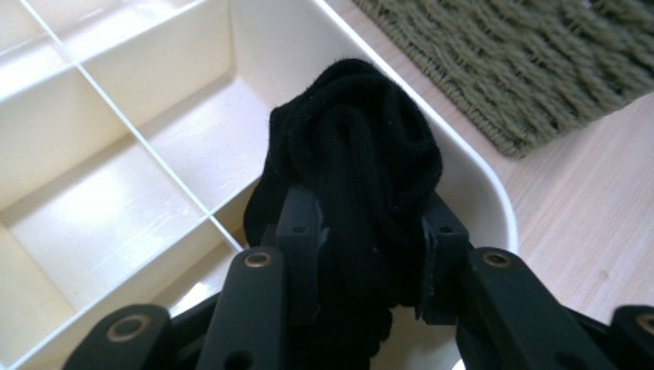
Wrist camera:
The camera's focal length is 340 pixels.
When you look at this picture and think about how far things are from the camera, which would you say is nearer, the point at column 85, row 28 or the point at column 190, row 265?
the point at column 190, row 265
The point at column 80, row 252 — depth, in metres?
0.128 metres
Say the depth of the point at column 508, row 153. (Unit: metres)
0.183 metres
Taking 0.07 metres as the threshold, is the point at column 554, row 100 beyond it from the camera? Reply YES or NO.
YES
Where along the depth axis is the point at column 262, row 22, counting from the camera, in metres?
0.119 metres
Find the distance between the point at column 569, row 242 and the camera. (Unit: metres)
0.181 metres
